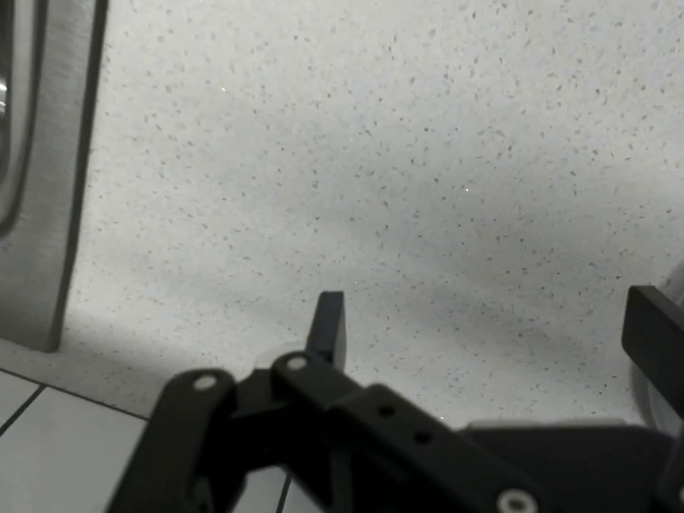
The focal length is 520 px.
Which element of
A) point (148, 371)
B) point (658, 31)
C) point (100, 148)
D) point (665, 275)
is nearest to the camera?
point (658, 31)

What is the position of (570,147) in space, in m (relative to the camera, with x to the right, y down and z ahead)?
(0.121, -0.058, 0.268)

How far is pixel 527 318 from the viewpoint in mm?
320

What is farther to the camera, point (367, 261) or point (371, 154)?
point (367, 261)

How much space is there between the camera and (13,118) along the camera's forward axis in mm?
314

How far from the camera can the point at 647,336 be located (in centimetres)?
14.0

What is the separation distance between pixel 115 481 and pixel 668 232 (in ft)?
1.294

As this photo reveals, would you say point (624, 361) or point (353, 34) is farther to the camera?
point (624, 361)

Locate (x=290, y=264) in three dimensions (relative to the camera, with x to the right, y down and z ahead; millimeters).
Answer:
(-32, 5, 334)

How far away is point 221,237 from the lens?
1.095 feet

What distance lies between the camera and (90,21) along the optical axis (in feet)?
0.927

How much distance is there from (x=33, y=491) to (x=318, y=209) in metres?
0.264

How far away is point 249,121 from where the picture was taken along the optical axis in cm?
29.6

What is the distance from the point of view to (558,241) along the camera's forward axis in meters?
0.293

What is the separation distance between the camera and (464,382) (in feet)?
1.155

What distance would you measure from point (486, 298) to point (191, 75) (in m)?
0.213

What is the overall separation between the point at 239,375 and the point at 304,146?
180 millimetres

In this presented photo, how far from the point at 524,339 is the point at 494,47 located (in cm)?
17.9

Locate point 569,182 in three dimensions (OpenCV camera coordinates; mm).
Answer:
(125, -40, 277)

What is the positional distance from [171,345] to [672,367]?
1.084ft

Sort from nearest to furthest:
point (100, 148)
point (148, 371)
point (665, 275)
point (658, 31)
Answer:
point (658, 31) < point (665, 275) < point (100, 148) < point (148, 371)

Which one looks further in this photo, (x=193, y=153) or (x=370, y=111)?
(x=193, y=153)

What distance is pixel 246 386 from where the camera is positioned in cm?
11.8
